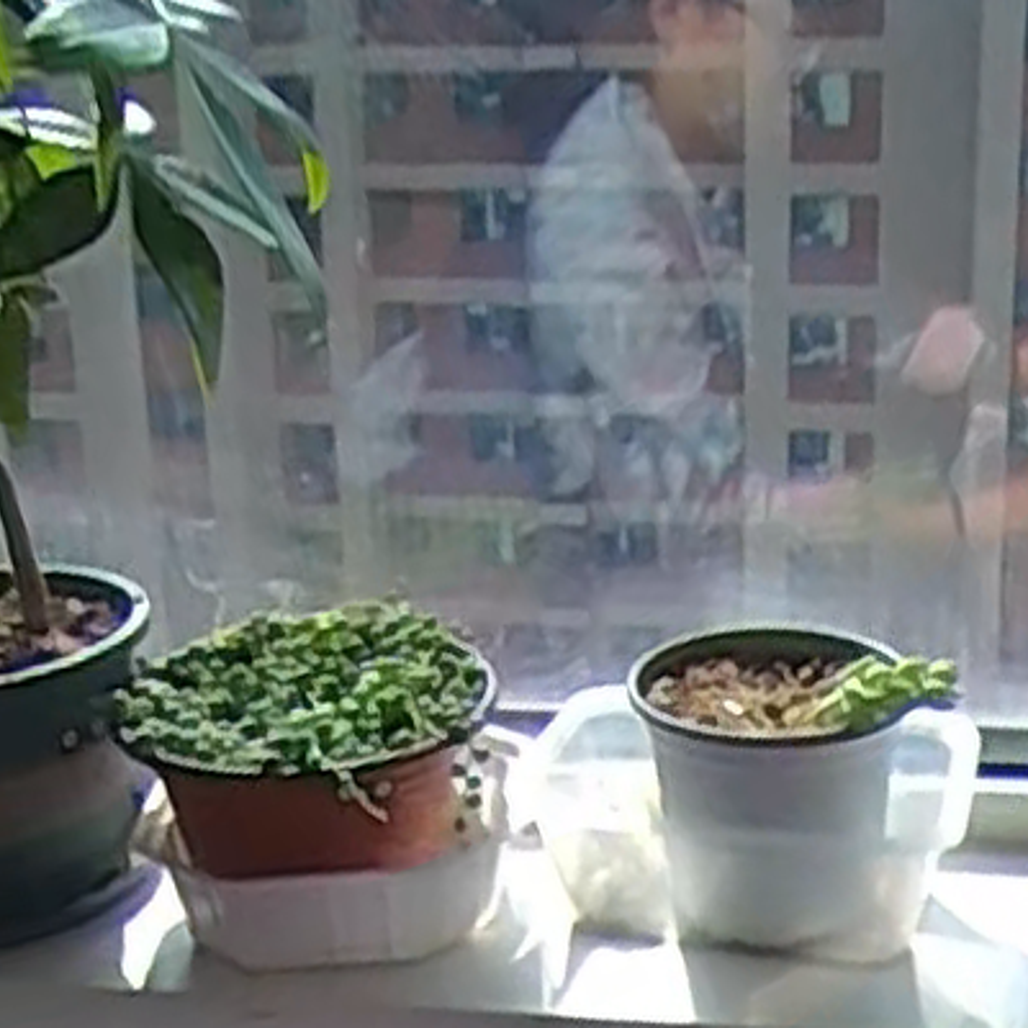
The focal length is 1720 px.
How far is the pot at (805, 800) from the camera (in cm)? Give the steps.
Edge pixels: (650, 754), (980, 754)
True span ≈ 12.5 cm
Span in the image = 980 - 650 = 330 px
Distance from the camera = focal length * true span / span in the image = 1720 * 12.5 / 330 = 65.2 cm
